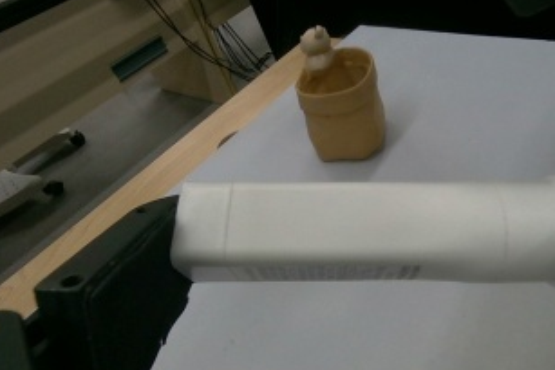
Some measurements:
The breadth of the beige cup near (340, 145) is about 66 mm.
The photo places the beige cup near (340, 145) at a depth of 341 mm.
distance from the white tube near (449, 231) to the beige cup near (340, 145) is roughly 266 mm
